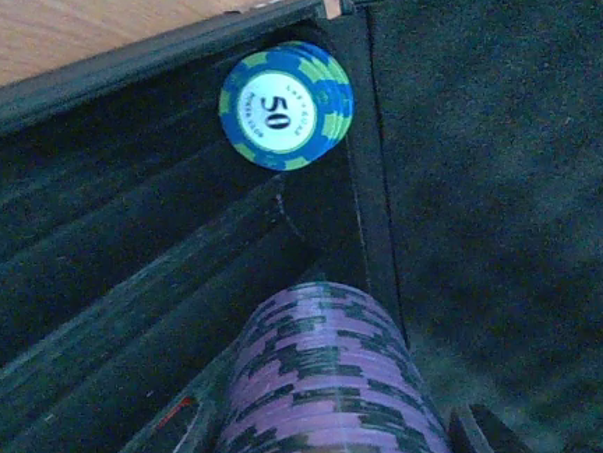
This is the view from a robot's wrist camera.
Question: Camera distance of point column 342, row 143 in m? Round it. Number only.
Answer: 0.20

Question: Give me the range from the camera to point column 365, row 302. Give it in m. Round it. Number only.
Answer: 0.12

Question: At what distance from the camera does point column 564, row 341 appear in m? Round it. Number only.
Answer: 0.25

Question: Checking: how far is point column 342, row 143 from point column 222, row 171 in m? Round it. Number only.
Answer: 0.04

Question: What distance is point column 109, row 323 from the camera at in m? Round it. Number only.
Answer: 0.16

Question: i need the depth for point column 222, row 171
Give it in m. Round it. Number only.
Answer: 0.19

